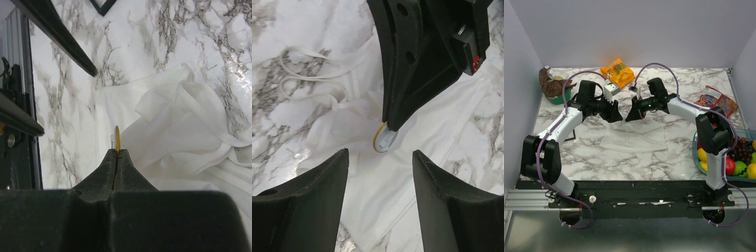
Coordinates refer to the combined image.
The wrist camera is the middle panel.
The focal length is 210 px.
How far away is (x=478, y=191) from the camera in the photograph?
0.241ft

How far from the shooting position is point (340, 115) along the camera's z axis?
0.909ft

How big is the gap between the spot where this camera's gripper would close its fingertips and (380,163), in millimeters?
150

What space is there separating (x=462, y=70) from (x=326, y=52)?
0.20 meters

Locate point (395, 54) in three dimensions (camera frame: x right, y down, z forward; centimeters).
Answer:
(1.3, -5.1, 14.7)

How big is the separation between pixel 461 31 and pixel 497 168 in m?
0.30

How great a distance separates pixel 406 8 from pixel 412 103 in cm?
8.9

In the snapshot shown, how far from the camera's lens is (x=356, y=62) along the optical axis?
1.001ft

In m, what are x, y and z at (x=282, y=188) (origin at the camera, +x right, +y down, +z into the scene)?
(-0.037, 0.025, 0.082)

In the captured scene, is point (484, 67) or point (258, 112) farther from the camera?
point (484, 67)

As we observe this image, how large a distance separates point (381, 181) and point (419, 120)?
0.11 meters

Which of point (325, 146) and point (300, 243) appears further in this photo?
point (325, 146)

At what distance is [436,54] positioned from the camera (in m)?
0.15

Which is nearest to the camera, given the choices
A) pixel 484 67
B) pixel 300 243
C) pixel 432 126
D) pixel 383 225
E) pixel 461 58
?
pixel 300 243

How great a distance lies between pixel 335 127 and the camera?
0.27m

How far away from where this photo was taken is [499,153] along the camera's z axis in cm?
34.8

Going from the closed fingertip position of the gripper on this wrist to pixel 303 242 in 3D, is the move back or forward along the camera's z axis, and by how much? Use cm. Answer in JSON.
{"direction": "back", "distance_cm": 7.7}

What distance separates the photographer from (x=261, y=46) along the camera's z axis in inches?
10.97

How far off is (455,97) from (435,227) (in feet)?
0.96

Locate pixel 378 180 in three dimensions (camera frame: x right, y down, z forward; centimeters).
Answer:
(0.1, 7.8, 29.1)

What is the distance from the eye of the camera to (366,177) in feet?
0.94

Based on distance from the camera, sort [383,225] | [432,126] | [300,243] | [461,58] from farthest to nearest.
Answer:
[432,126] > [383,225] > [461,58] > [300,243]

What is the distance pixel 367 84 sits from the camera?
0.996 feet

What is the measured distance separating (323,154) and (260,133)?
8.2 cm

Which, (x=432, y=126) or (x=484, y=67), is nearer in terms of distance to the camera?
(x=432, y=126)

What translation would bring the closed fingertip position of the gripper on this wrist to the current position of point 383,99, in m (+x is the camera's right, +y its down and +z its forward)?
(0.004, -0.043, 0.029)

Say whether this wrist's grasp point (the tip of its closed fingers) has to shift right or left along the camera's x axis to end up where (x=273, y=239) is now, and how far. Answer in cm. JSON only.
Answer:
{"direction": "left", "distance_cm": 3.1}
